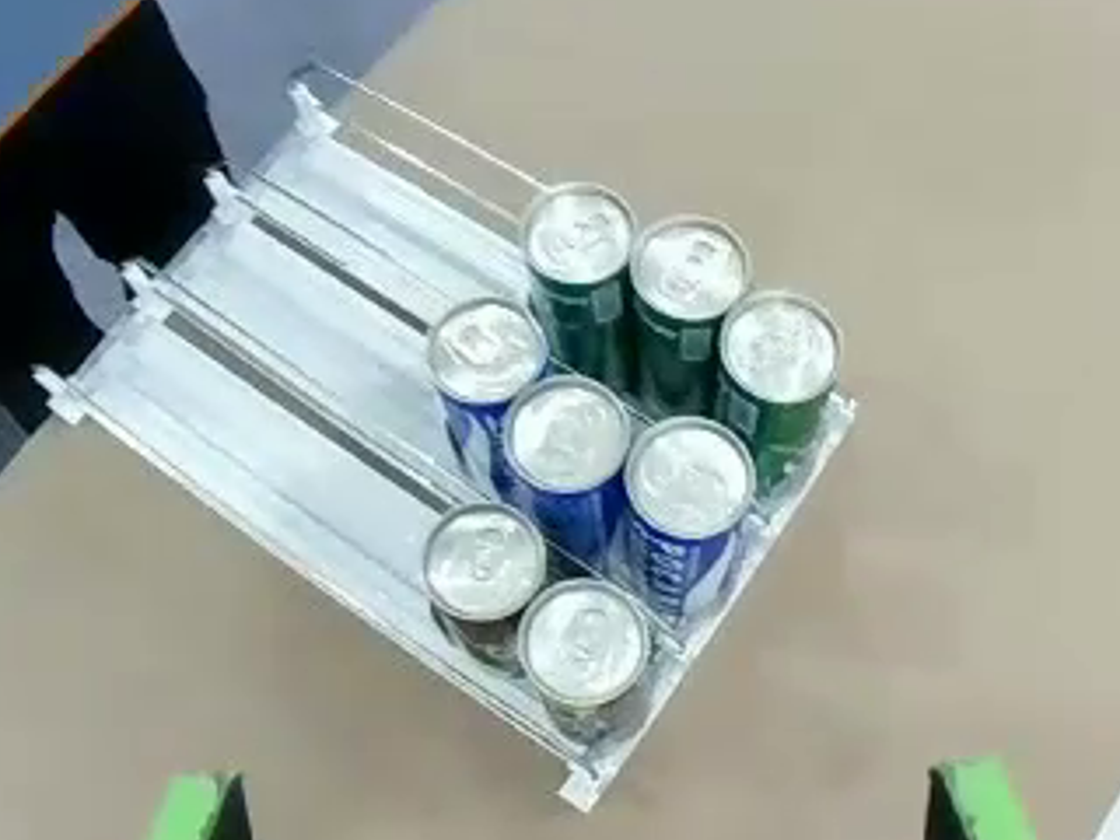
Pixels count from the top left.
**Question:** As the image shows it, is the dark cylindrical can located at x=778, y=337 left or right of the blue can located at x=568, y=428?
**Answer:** right

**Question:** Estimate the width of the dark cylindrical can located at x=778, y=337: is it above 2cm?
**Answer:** yes

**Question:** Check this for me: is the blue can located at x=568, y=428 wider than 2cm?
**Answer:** yes

